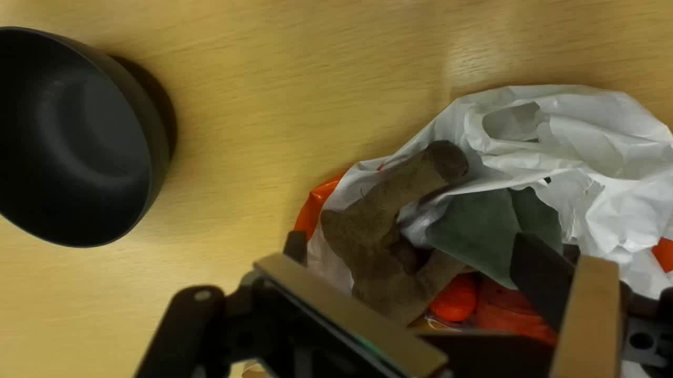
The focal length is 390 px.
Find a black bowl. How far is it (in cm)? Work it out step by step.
Pixel: (85, 142)
Endpoints: (84, 45), (84, 246)
Apparent size = 246 - 45 = 201 px
Actual size ≈ 16.8 cm
Distance = focal length · actual size / apparent size = 390 · 16.8 / 201 = 32.6 cm
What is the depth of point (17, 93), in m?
0.321
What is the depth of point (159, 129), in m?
0.305
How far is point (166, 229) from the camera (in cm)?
38.5
